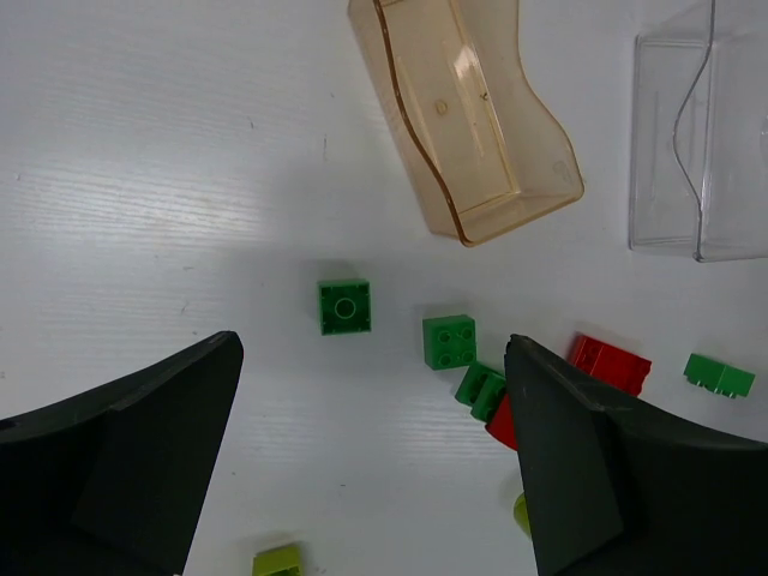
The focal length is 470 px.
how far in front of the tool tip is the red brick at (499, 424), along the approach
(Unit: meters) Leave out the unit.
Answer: 0.037
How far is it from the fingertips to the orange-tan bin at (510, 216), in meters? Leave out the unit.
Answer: 0.172
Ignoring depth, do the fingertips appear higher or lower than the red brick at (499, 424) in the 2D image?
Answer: higher
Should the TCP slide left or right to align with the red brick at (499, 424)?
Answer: right
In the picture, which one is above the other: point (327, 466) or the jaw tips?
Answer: the jaw tips
